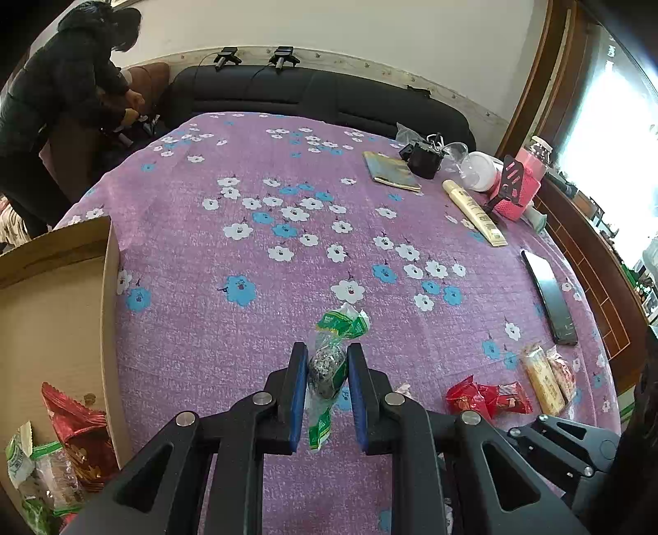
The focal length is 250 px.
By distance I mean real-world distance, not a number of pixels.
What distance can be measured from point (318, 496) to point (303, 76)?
4.885 feet

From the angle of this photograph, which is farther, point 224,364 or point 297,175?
point 297,175

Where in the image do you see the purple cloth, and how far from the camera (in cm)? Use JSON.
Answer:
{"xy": [288, 255], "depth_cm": 21.4}

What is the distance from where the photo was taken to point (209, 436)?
0.064 metres

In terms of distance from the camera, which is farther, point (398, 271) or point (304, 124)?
point (304, 124)

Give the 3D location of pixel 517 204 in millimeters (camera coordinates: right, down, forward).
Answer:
(337, -139, 332)

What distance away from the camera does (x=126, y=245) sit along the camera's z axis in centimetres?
18.0

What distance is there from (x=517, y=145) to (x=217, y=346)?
5.883 feet

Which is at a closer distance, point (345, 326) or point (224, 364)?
point (345, 326)

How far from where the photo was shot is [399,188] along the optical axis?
34.7cm

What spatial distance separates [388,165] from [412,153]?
0.217 feet

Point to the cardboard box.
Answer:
(54,288)

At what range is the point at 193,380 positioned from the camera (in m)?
0.134

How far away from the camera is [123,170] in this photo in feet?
0.816

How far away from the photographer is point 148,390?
120mm

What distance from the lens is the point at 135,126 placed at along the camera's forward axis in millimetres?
802

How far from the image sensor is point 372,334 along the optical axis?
18.4 cm

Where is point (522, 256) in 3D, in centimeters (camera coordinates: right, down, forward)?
(31.4, -4.4, 30.9)

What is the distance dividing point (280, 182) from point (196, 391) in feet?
0.802
